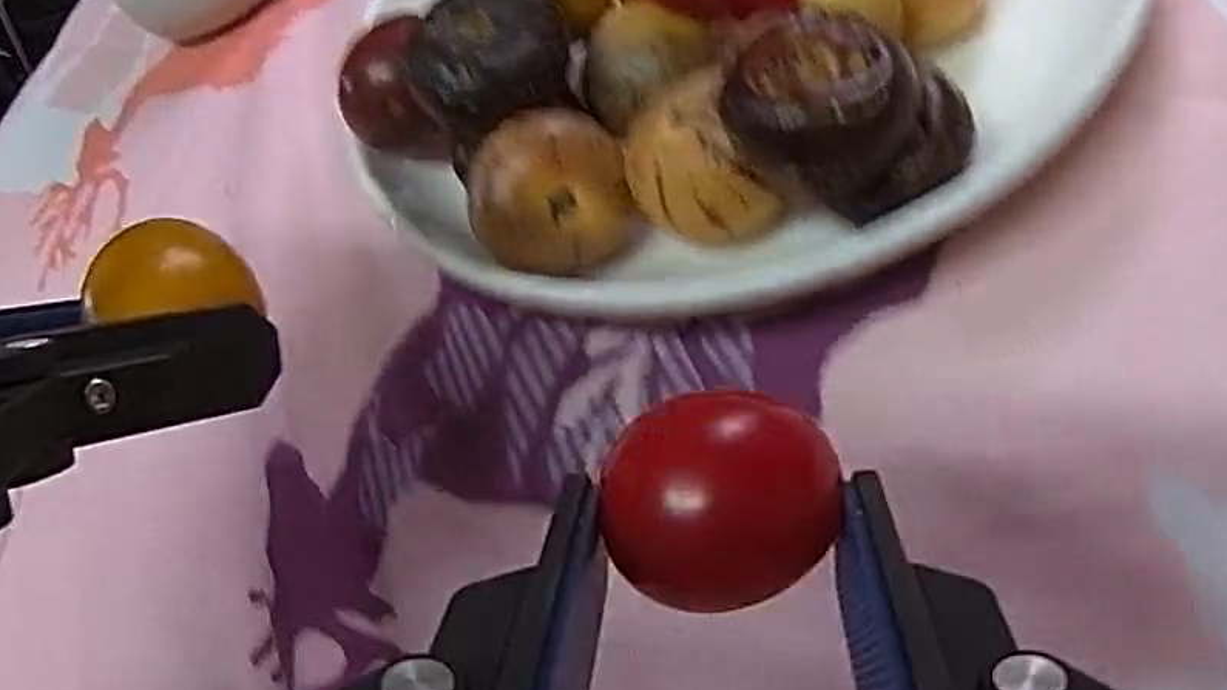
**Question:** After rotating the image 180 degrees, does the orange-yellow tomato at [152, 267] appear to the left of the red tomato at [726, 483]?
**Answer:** no

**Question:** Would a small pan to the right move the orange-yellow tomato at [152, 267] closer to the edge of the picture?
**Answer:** yes

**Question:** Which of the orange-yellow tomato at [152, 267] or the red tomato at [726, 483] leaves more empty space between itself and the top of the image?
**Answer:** the red tomato

